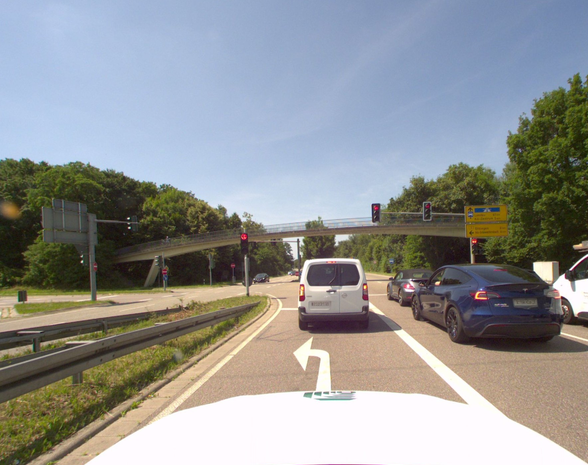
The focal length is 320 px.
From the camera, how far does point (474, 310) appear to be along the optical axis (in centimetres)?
545

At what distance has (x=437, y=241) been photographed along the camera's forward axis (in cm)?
3988

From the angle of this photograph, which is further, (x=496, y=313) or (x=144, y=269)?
(x=144, y=269)

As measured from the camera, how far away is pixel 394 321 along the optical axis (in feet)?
28.1

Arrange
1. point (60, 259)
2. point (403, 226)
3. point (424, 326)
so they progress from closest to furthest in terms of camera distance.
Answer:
point (424, 326) → point (403, 226) → point (60, 259)

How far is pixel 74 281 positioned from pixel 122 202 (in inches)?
554

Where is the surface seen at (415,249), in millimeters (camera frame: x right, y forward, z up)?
(18245, 46413, -2490)

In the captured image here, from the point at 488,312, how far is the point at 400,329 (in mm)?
2529

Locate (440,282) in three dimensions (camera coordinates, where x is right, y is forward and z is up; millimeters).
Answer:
(3617, 7517, -1201)

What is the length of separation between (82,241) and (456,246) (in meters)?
42.7

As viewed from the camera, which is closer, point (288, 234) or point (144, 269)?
point (288, 234)

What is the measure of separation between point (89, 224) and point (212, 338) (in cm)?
1939

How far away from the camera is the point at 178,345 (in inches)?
238

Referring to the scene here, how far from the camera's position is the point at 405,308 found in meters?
11.4

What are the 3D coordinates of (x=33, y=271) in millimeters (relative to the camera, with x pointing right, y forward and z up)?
(-35963, 48464, -5680)

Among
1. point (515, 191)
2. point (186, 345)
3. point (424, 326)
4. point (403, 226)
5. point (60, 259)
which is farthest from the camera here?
point (60, 259)

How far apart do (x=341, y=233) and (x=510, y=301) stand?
1319 inches

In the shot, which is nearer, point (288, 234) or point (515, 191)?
point (515, 191)

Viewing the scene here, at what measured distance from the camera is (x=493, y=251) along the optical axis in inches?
1182

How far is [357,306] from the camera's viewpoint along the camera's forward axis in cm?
754

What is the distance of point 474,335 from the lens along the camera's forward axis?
18.3 ft

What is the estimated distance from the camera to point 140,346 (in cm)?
490

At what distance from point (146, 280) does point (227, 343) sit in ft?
159
